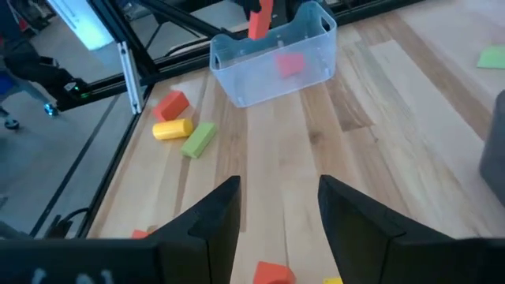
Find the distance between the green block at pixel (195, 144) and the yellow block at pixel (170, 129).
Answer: 61 mm.
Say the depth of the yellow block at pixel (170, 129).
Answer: 411 mm.
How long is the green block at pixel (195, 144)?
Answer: 62 mm.
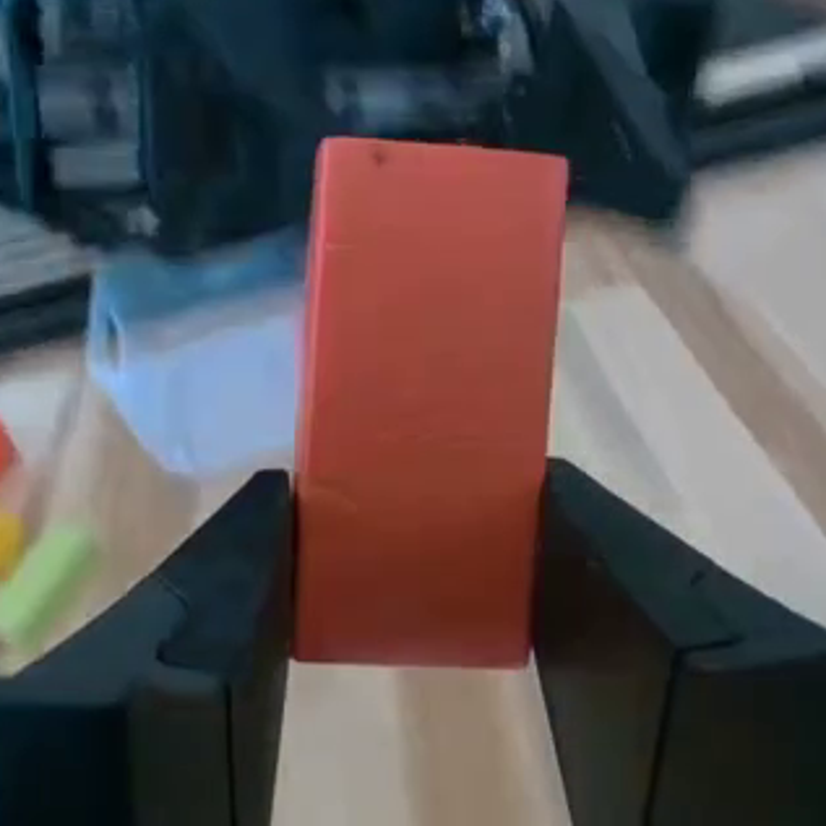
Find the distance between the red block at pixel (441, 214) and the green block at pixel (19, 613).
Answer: 350 mm.
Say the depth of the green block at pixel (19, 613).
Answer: 384 mm.
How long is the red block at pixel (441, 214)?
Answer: 59 mm.
